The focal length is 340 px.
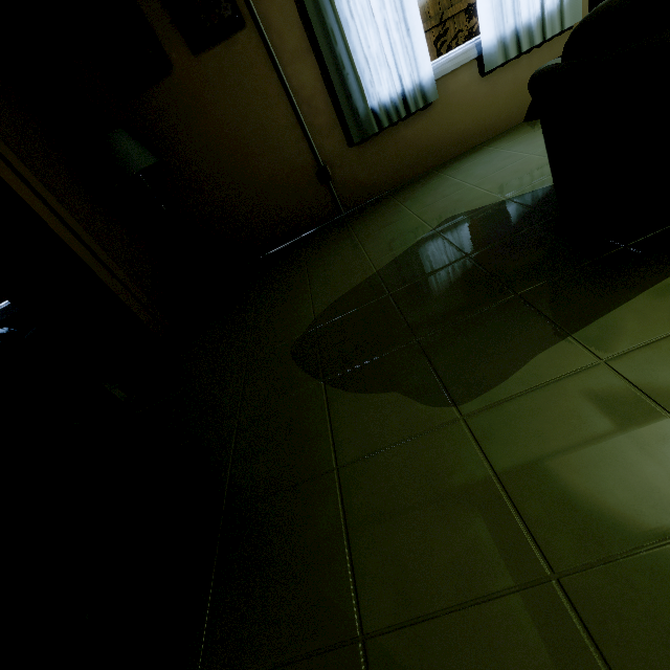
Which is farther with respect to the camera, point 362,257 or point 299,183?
point 299,183

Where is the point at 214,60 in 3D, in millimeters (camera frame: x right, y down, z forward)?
(-1004, -2281, 2781)

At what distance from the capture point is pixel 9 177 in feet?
7.00

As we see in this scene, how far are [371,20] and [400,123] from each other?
788mm

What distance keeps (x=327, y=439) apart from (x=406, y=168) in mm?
3049

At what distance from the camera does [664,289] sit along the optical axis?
1.24 metres

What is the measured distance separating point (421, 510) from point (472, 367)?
593 mm

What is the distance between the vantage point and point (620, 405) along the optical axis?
1.01 m

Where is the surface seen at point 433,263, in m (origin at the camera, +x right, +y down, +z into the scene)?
(0.61, -0.44, 2.07)

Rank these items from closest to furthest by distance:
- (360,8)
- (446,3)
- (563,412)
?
(563,412) < (360,8) < (446,3)

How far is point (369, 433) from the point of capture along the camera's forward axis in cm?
133

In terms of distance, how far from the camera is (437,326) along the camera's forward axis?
1.63 meters

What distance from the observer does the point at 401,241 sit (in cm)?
250

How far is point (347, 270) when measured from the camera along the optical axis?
2.52 meters

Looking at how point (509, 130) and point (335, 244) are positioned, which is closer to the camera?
point (335, 244)

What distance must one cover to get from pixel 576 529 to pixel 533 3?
393cm

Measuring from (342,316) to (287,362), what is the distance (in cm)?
44

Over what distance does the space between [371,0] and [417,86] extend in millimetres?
713

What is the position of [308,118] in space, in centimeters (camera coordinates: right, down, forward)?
(-25, -199, 309)

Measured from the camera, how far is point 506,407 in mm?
1163

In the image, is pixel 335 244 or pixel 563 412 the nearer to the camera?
pixel 563 412

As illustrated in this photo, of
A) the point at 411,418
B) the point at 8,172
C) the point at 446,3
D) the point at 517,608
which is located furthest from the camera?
the point at 446,3

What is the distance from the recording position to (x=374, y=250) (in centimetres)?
258
